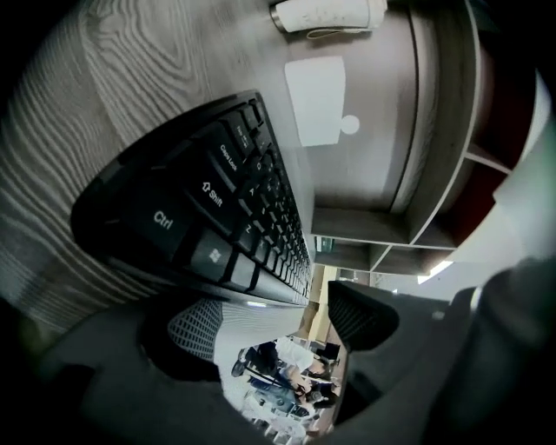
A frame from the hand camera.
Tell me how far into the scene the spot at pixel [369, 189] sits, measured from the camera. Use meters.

Around 0.37 meters.

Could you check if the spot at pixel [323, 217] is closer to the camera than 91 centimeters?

Yes.

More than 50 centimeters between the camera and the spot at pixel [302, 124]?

No.

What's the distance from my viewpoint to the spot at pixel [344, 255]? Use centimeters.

The spot at pixel [344, 255] sits about 60 centimeters away.

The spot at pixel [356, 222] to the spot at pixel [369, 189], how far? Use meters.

0.12 meters or so.

